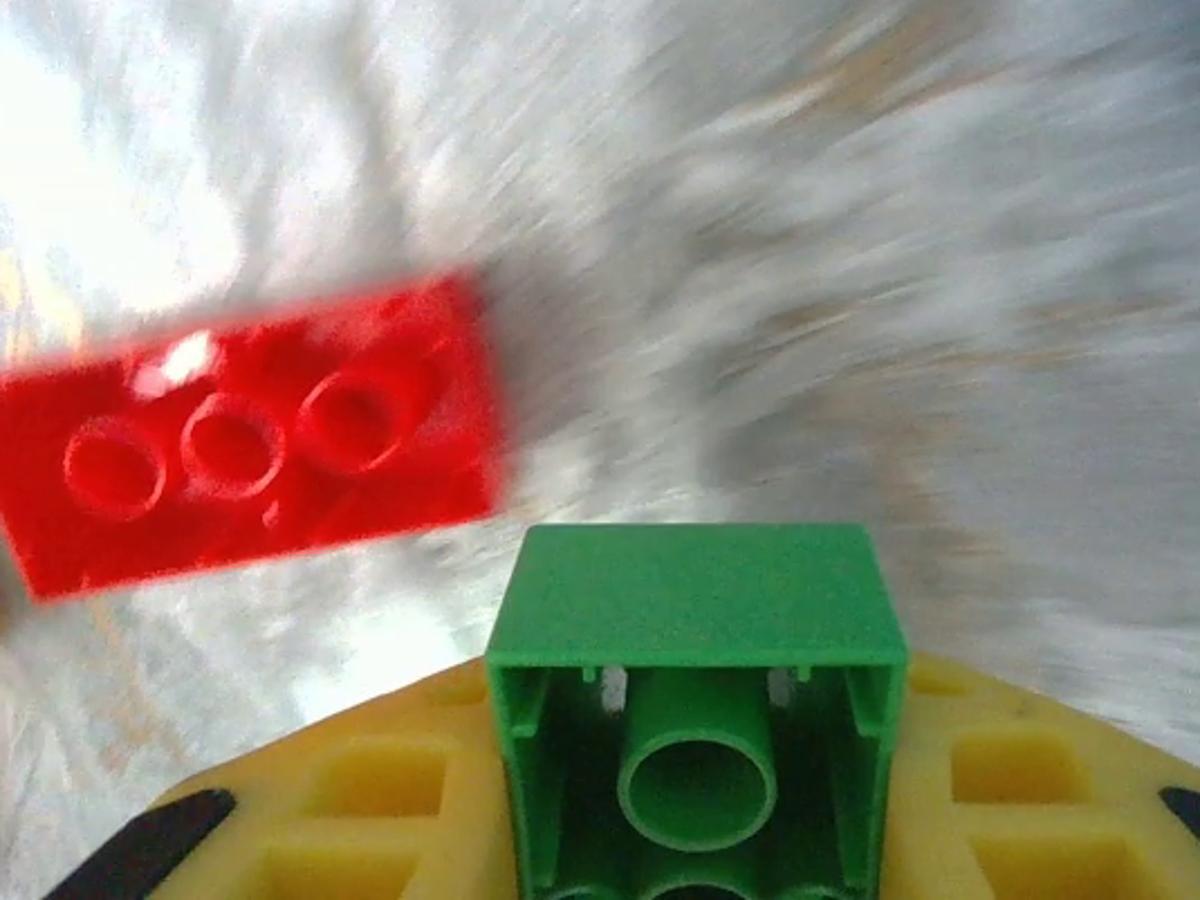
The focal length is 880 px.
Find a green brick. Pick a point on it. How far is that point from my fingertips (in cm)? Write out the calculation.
Where the fingertips would meet: at (694, 694), depth ≈ 9.3 cm
Green brick: at (750, 775), depth ≈ 7.6 cm
Ahead = object depth − fingertip depth = 7.6 − 9.3 = -1.7 cm
Right of the fingertips ≈ 0.5 cm
Down from the fingertips ≈ 0.1 cm
Total distance = √(ahead² + right² + down²) = √((-1.7)² + 0.5² + 0.1²) = 1.8 cm
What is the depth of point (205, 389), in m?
0.117
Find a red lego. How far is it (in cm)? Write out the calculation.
Pixel: (200, 450)
Edges: (214, 330), (261, 556)
Apparent span = √((261 − 214)² + (556 − 330)²) = 231 px
Physical span ≈ 3.2 cm
Distance = focal length × physical span / apparent span = 880 × 3.2 / 231 = 12.2 cm
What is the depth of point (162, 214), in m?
0.126
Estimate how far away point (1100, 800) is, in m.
0.066
